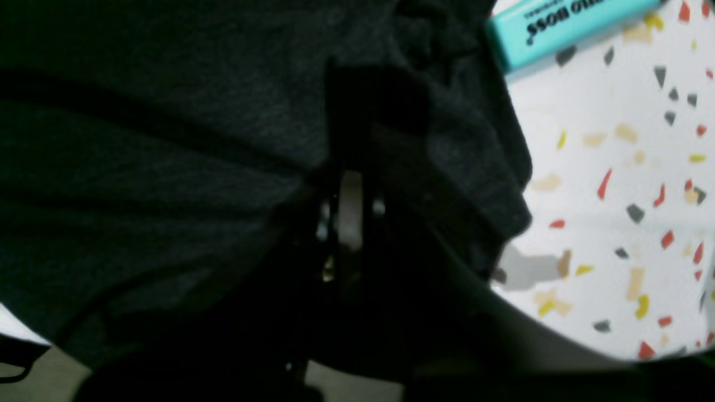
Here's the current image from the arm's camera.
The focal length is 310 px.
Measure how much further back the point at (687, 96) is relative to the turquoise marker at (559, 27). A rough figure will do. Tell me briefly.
24 millimeters behind.
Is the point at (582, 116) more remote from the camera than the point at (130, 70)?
Yes
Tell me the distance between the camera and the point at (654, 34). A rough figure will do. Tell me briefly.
Roughly 132 millimeters.
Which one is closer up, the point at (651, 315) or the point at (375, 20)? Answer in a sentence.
The point at (375, 20) is the nearer one.
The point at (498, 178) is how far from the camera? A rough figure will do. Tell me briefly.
Roughly 115 millimeters.
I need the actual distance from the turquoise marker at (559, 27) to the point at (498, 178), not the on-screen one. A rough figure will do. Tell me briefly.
~64 millimeters
